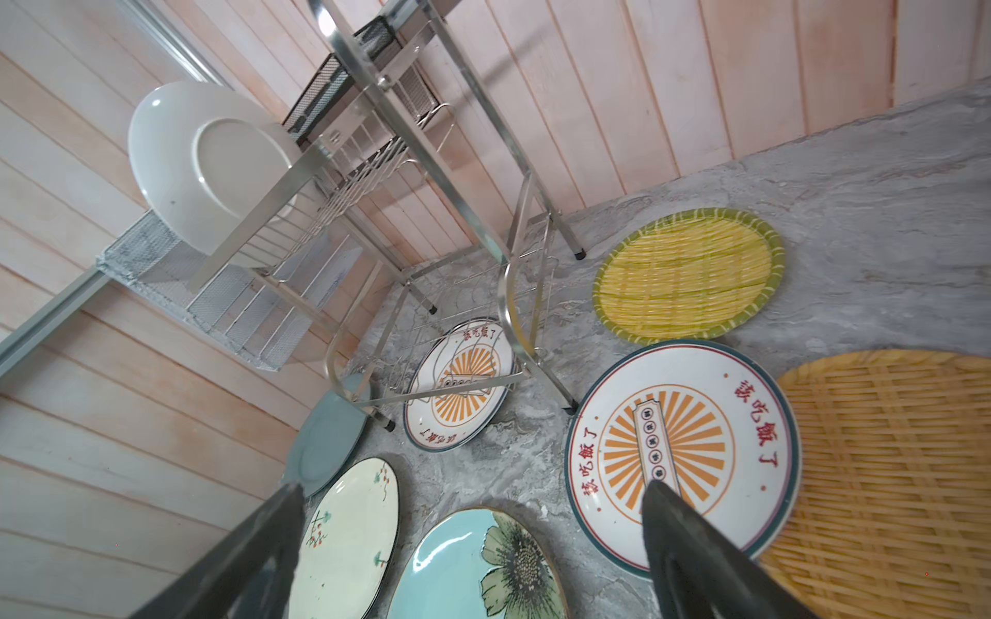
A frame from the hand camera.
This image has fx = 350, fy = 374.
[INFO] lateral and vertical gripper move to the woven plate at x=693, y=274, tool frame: 23.8cm to the right, 5.4cm down
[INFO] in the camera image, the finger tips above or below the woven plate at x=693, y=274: below
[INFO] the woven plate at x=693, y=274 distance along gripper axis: 29.5cm
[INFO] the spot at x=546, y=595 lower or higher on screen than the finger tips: lower
